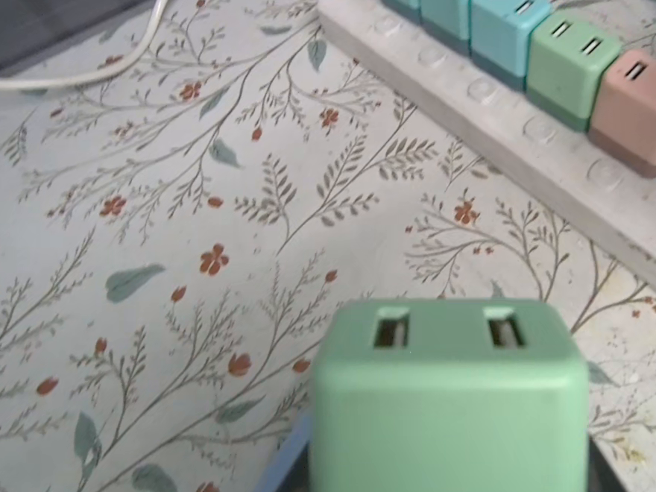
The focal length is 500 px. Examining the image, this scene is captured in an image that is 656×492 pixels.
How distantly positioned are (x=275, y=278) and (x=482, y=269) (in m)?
0.112

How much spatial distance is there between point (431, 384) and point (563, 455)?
2.1 cm

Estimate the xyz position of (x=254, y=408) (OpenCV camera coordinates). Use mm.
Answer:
(-31, 70, 264)

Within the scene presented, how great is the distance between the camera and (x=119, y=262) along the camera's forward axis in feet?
1.064

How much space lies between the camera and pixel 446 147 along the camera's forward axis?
0.981 feet

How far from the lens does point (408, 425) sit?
7.2 cm

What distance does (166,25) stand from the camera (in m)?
0.419

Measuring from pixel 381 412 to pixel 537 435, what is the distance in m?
0.022

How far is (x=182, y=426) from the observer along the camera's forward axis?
271mm

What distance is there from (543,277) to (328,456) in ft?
0.673

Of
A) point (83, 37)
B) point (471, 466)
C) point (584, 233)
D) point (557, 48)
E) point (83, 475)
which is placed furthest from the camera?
point (83, 37)

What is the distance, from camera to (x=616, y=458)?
206mm

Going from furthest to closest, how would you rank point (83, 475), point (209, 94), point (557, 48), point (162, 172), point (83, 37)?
point (83, 37) → point (209, 94) → point (162, 172) → point (83, 475) → point (557, 48)

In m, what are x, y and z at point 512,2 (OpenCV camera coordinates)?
(0.095, -0.118, 0.237)

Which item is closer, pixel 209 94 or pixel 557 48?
pixel 557 48

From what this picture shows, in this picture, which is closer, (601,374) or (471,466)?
(471,466)

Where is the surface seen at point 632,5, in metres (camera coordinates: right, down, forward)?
(0.217, -0.161, 0.308)

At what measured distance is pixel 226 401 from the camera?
270 millimetres

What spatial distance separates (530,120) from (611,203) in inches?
2.46

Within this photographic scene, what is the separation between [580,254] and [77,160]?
321 millimetres

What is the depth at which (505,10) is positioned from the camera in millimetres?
236

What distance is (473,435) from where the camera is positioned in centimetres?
7.0

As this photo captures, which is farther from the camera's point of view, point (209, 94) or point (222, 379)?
point (209, 94)
